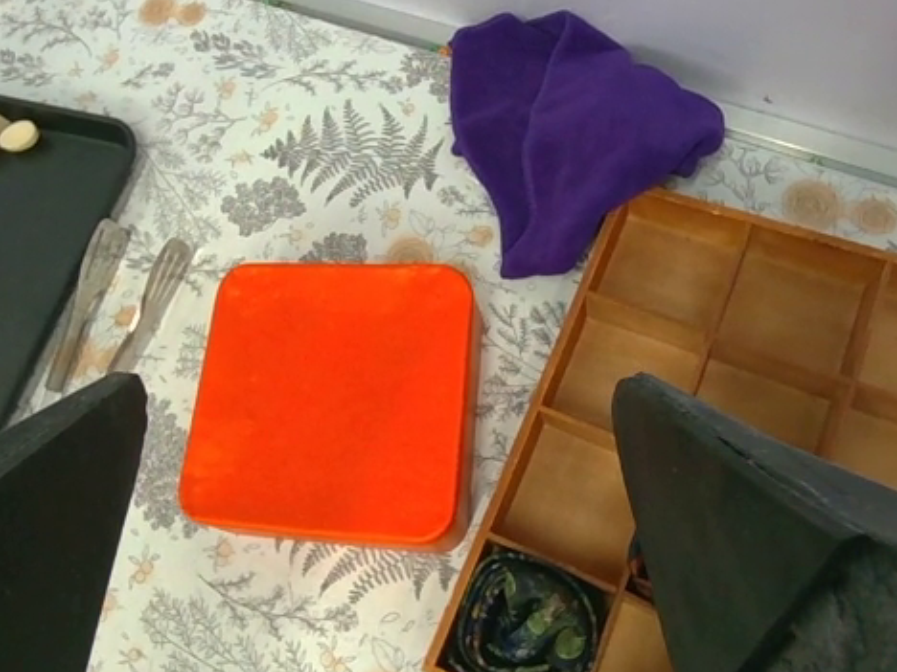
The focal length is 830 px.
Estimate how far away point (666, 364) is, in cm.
56.1
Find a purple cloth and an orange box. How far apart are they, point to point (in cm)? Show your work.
Purple cloth: pixel (581, 123), depth ≈ 58.1 cm
Orange box: pixel (326, 458), depth ≈ 53.1 cm
Difference across the image ≈ 28.5 cm
Depth difference = 58.1 − 53.1 = 5.0 cm
Distance = √(difference across the image² + depth difference²) = √(28.5² + 5.0²) = 28.9 cm
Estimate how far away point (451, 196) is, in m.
0.655
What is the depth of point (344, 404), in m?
0.542
